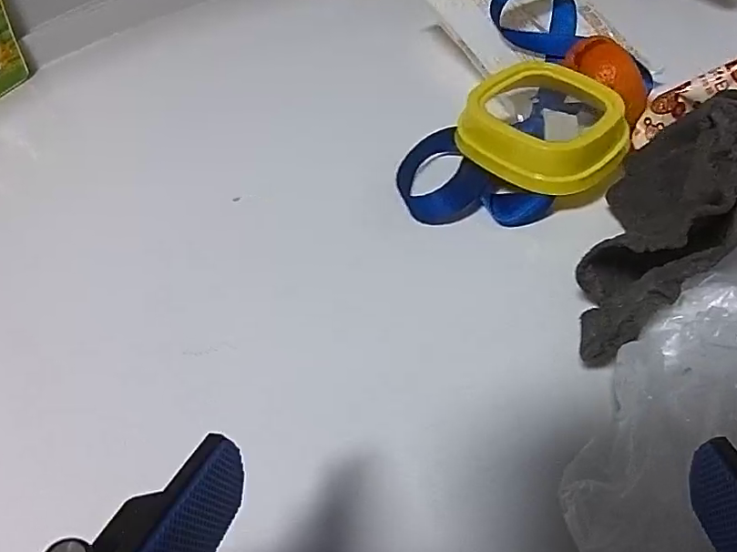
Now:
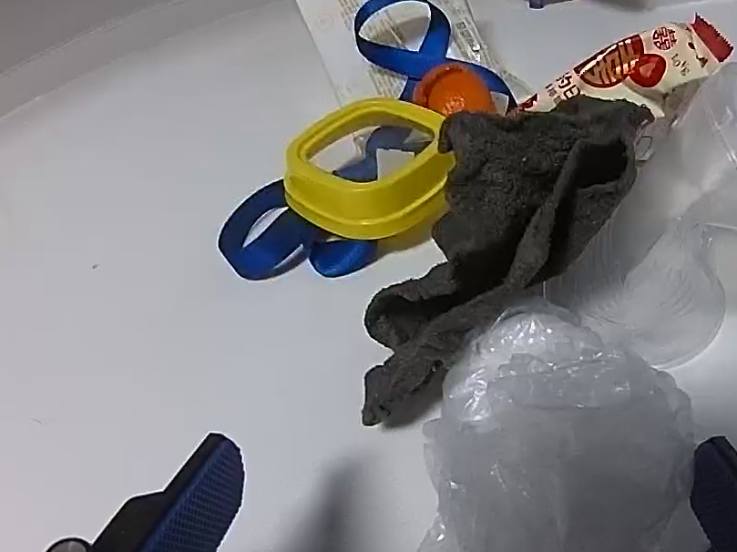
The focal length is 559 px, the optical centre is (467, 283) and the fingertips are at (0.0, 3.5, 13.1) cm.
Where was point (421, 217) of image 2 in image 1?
[598, 179]
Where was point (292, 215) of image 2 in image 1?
[469, 164]
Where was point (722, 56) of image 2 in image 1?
out of view
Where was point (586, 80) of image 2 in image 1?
[734, 78]
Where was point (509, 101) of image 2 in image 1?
[650, 80]
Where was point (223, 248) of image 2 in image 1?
[400, 190]
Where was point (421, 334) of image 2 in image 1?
[642, 282]
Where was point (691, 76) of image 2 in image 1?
out of view
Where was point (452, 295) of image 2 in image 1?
[678, 249]
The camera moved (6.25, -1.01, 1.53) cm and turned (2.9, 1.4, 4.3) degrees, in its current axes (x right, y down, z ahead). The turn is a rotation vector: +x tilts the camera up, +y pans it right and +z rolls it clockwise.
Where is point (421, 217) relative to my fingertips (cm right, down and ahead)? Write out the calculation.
Match in image 1: (598, 179)
Lens distortion: small
Without the rotation = (598, 179) rotated by (-2.9, -1.4, -4.3) degrees = (576, 200)
Shift in x = 576 - 421 = 155 px
Pixels from centre = 576 - 467 = 109 px
Depth = (focal length * move right - pixels from centre * move ahead) / shift = (559 * 6.25 - 109 * 1.53) / 155 = (3493.75 - 166.77) / 155 = 3326.98 / 155 = 21.5 cm
Right of the camera = (x - centre x) * depth / focal length = (421 - 467) * 21.5 / 559 = -1.8 cm
Down from the camera = (y - centre y) * depth / focal length = (217 - 283) * 21.5 / 559 = -2.5 cm
From the fingertips = (right, down, depth) - fingertips = (-1.8, -2.5, 21.5) - (0.0, 3.5, 13.1) = (-1.8, -6.0, 8.4) cm
Would the fingertips close on that exact spot? no
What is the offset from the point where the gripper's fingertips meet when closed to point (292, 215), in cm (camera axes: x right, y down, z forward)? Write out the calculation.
Match in image 1: (469, 164)
Lens distortion: small
Without the rotation = (469, 164) rotated by (-2.9, -1.4, -4.3) degrees = (448, 194)
Shift in x = 448 - 292 = 156 px
Pixels from centre = 448 - 467 = -19 px
Depth = (focal length * move right - pixels from centre * move ahead) / shift = (559 * 6.25 - (-19) * 1.53) / 156 = (3493.75 - (-29.07)) / 156 = 3522.82 / 156 = 22.6 cm
Right of the camera ~ -7.4 cm
Down from the camera ~ -2.9 cm
From the fingertips = (right, down, depth) - fingertips = (-7.4, -2.9, 22.6) - (0.0, 3.5, 13.1) = (-7.4, -6.4, 9.5) cm
Would the fingertips close on that exact spot? no
